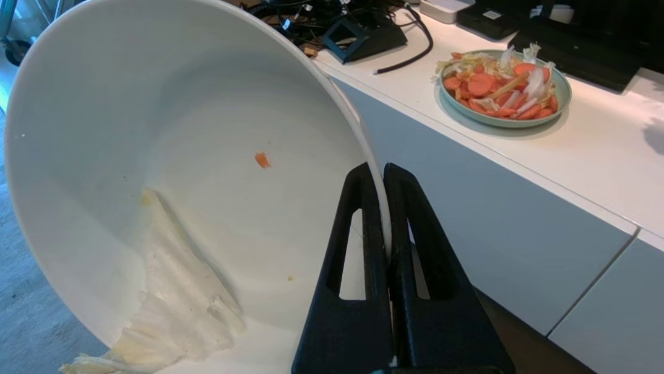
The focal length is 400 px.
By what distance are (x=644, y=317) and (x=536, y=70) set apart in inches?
14.10

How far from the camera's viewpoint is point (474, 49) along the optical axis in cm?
72.5

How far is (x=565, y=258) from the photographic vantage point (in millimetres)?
531

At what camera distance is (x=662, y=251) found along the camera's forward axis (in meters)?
0.427

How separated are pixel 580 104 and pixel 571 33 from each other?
181 mm

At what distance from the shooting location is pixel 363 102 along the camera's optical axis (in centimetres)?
66.8

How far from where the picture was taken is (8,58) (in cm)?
159.9

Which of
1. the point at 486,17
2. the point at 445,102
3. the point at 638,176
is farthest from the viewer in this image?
the point at 486,17

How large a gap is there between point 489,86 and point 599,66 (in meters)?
0.223

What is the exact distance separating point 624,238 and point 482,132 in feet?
0.722

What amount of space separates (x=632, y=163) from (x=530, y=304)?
271 mm

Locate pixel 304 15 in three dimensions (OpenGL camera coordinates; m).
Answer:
(-0.054, 0.341, -0.805)

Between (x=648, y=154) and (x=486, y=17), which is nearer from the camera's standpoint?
(x=648, y=154)

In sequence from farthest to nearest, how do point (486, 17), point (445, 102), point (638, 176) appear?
point (486, 17), point (445, 102), point (638, 176)

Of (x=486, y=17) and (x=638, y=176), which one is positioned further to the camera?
(x=486, y=17)

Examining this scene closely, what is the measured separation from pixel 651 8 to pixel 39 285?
1.307 metres

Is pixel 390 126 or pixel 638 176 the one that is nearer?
pixel 638 176

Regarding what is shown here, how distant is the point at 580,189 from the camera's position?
491 mm

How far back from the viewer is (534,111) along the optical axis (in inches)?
21.65

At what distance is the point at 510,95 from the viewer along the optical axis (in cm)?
56.4

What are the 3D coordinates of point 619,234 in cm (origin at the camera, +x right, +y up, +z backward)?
(33.6, -5.6, -45.3)

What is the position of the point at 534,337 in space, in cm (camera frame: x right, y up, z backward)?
(40.2, -29.9, -77.2)

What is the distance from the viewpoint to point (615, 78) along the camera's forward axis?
0.617 m
